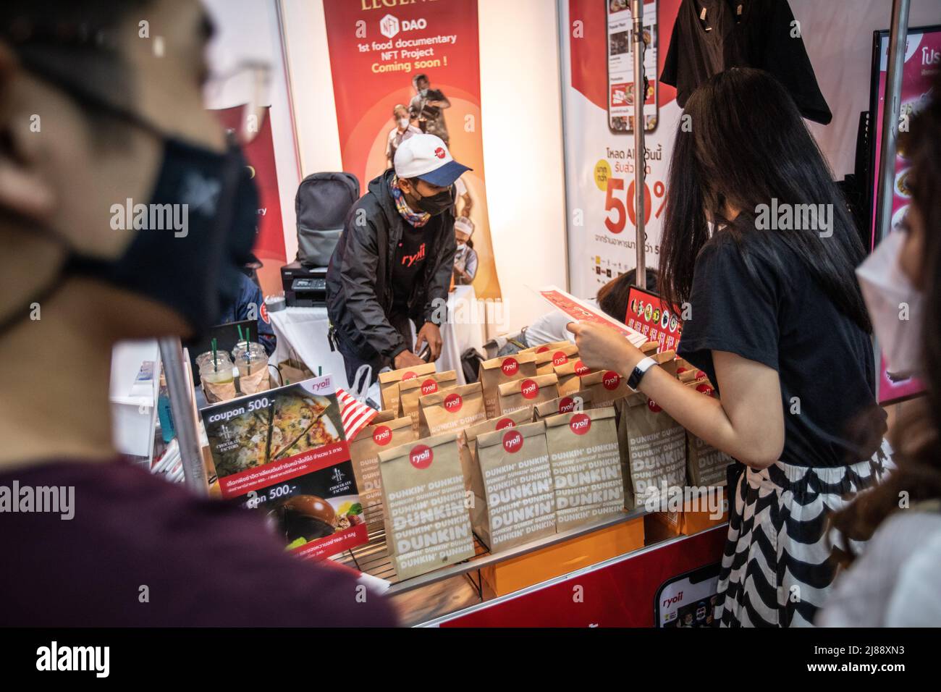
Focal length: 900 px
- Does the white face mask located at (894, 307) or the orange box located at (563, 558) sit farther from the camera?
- The orange box.
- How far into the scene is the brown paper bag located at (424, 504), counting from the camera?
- 1.51m.
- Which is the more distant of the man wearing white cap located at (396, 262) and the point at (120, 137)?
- The man wearing white cap located at (396, 262).
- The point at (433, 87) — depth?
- 4.17m.
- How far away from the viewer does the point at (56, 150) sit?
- 0.76m.
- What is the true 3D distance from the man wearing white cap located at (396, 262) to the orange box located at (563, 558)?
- 1.77m.
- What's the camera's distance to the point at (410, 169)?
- 2.81m.
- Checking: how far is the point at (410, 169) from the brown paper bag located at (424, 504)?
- 1.54m.
